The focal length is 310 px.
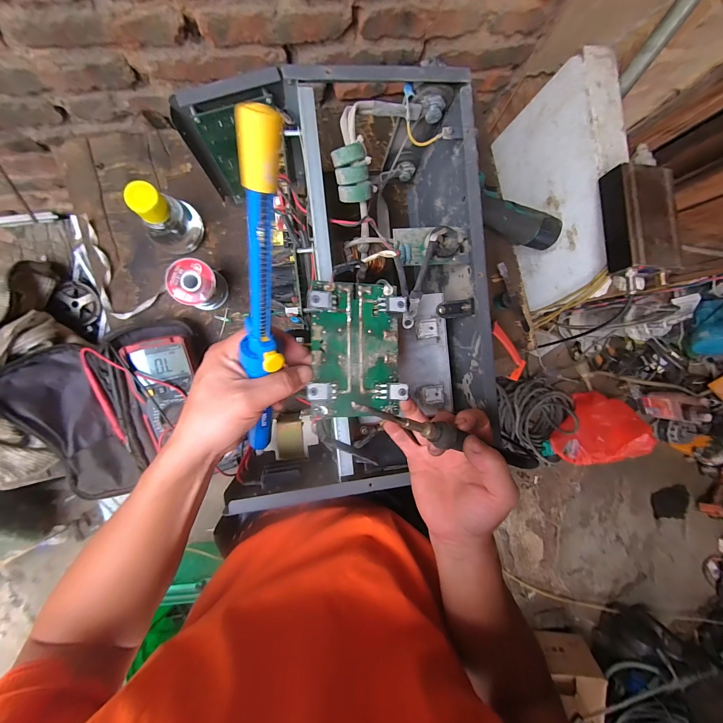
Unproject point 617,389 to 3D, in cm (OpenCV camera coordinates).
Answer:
(122.4, 13.4, 148.2)

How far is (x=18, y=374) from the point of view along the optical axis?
1.301 feet

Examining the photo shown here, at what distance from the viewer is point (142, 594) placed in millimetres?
279

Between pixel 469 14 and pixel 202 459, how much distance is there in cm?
80.1

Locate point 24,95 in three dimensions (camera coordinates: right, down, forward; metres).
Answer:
(-0.565, -0.445, 0.520)

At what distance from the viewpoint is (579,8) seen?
53.5cm

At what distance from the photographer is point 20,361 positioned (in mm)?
397

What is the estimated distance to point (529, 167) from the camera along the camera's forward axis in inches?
22.24

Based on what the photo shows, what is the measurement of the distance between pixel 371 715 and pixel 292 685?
0.056 metres

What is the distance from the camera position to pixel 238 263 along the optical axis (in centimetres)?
48.5

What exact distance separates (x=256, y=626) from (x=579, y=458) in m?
1.396

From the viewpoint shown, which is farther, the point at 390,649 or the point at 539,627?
the point at 539,627

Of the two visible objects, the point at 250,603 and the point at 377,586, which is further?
the point at 377,586

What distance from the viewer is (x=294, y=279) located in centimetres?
32.4

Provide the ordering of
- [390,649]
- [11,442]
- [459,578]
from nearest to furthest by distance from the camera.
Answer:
[390,649]
[459,578]
[11,442]

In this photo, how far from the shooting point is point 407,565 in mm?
348

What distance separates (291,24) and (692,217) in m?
0.896

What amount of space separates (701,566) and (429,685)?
218.3cm

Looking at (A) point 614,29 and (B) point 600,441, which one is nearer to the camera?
(A) point 614,29

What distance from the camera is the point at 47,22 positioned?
42.3 centimetres

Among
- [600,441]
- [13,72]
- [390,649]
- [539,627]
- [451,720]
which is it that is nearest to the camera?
[451,720]

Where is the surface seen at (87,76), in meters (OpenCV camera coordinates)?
(-0.455, -0.474, 0.515)

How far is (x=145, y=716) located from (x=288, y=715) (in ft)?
0.273
